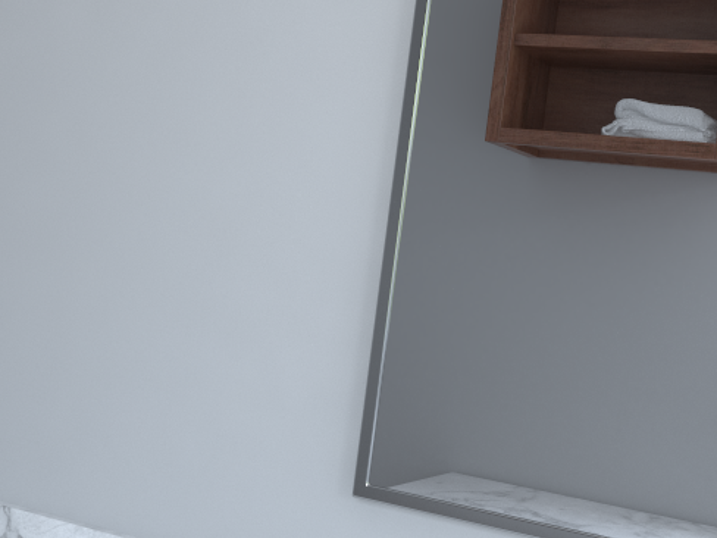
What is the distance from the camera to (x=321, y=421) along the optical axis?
59.3 inches

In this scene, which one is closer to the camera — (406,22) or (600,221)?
(600,221)

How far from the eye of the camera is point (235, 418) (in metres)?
1.56

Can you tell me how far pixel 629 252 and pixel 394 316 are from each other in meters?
0.27

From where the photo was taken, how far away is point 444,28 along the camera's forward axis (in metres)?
1.43

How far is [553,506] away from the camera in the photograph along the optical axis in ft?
4.44

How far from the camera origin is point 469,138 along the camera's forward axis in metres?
1.41

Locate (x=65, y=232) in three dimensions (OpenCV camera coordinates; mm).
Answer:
(-381, -47, 1686)

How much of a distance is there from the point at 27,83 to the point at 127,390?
44 centimetres

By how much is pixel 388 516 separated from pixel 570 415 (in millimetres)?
251

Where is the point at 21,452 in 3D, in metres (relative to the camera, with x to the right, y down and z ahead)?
(-0.44, 0.24, 1.70)

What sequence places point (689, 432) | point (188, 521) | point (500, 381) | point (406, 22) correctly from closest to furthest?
point (689, 432) → point (500, 381) → point (406, 22) → point (188, 521)

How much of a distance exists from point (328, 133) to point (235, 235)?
0.56 ft

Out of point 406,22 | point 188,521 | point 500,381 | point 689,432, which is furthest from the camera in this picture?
point 188,521

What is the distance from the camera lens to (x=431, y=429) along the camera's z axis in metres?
1.42

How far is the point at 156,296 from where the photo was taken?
5.31ft

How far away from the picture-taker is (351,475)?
4.88 ft

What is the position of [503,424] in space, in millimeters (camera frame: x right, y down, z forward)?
(152, 163, 1381)

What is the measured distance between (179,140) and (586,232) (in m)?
0.54

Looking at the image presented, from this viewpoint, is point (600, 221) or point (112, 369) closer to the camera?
point (600, 221)

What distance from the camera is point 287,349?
5.02 feet

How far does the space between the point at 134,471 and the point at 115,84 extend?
1.61ft

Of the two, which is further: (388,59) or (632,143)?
(388,59)
